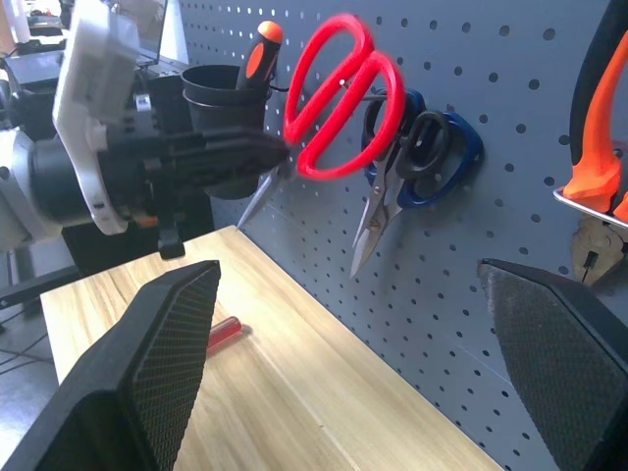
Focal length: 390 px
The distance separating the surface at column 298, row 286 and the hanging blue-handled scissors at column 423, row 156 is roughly 12.8 inches.
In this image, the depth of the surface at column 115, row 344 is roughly 2.6 inches.
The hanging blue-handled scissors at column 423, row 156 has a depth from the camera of 10.2 inches.
